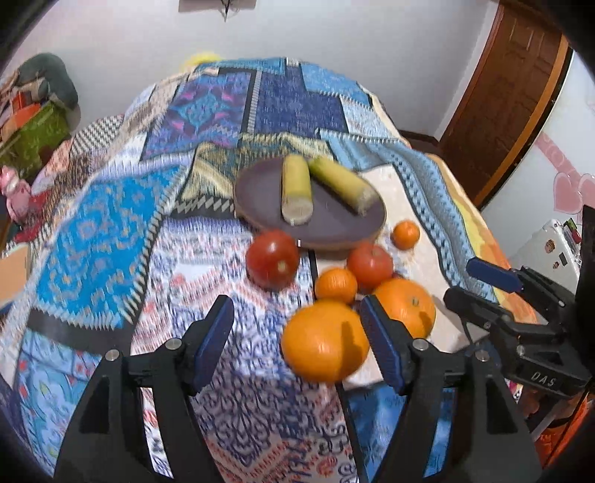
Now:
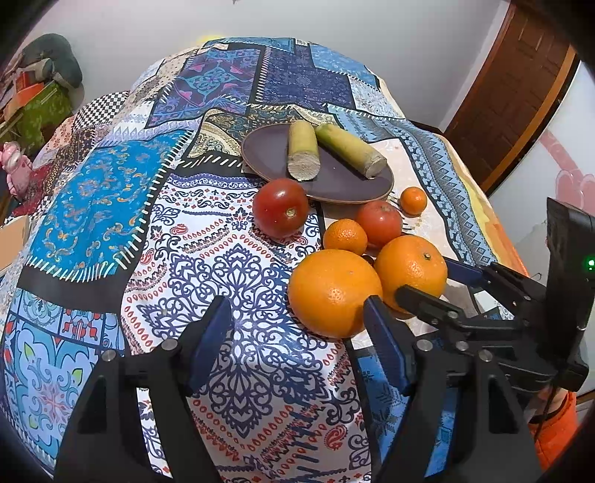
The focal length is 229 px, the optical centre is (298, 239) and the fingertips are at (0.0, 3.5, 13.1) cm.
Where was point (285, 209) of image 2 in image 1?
[276, 262]
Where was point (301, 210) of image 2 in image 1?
[293, 262]
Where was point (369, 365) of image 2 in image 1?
[358, 404]
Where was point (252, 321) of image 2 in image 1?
[250, 368]
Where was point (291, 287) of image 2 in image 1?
[284, 340]
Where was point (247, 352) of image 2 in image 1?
[246, 396]
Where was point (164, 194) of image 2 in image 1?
[161, 241]
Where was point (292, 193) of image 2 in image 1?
[283, 246]
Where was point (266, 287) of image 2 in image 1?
[262, 336]
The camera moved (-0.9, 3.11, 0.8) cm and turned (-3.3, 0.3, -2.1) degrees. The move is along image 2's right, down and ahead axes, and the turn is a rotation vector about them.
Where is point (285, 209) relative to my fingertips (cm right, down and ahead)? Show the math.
Match in image 1: (276, 262)
Lens distortion: small
Without the rotation = (276, 262) rotated by (3.3, -0.3, 2.1) degrees = (274, 248)
Parallax in y = 248 − 209 = 39 px
Pixels from centre = 248 − 239 = 9 px
Depth = (focal length × move down − pixels from centre × move ahead) ÷ parallax = (229 × 3.11 − 9 × 0.8) ÷ 39 = (712.19 − 7.2) ÷ 39 = 704.99 ÷ 39 = 18.1 cm
Right of the camera = (x − centre x) × depth ÷ focal length = (285 − 298) × 18.1 ÷ 229 = -1.0 cm
Down from the camera = (y − centre y) × depth ÷ focal length = (209 − 239) × 18.1 ÷ 229 = -2.4 cm
From the fingertips = (right, down, depth) − fingertips = (-1.0, -2.4, 18.1) − (0.0, 3.5, 13.1) = (-1.0, -5.9, 5.0) cm
Between the fingers? no
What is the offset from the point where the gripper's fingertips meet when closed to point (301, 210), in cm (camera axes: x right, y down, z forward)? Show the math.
Match in image 1: (293, 262)
Lens distortion: small
Without the rotation = (293, 262) rotated by (3.3, -0.3, 2.1) degrees = (291, 249)
Parallax in y = 249 − 210 = 39 px
Pixels from centre = 249 − 239 = 10 px
Depth = (focal length × move down − pixels from centre × move ahead) ÷ parallax = (229 × 3.11 − 10 × 0.8) ÷ 39 = (712.19 − 8) ÷ 39 = 704.19 ÷ 39 = 18.1 cm
Right of the camera = (x − centre x) × depth ÷ focal length = (301 − 298) × 18.1 ÷ 229 = 0.2 cm
Down from the camera = (y − centre y) × depth ÷ focal length = (210 − 239) × 18.1 ÷ 229 = -2.3 cm
From the fingertips = (right, down, depth) − fingertips = (0.2, -2.3, 18.1) − (0.0, 3.5, 13.1) = (0.2, -5.8, 5.0) cm
Between the fingers? no
